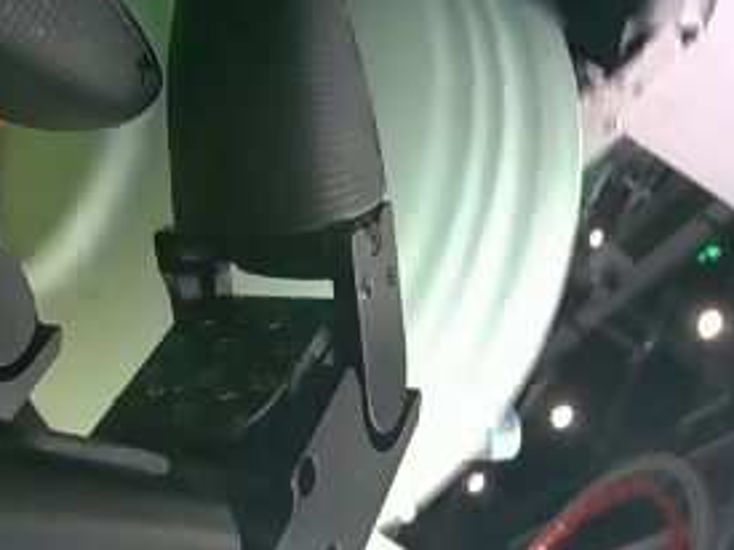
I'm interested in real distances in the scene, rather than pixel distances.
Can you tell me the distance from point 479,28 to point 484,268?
0.194ft

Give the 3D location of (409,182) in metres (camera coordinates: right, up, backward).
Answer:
(0.010, 0.022, -0.245)

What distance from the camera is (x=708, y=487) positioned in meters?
4.847

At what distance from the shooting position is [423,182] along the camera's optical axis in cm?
24.6

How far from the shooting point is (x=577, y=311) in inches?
239.73

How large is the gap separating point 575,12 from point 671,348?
5.548 m

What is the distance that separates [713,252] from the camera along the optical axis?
580.7 cm

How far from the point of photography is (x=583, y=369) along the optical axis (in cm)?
609.1

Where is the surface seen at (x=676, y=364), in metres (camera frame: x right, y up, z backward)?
(1.589, -0.461, -5.555)

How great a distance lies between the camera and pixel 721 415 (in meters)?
5.071

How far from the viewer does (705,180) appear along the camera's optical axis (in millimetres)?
3035

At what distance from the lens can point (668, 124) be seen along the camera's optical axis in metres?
2.954

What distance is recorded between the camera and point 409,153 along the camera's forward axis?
24.5 centimetres

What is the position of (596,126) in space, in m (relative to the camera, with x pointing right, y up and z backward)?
(0.068, 0.044, -0.315)
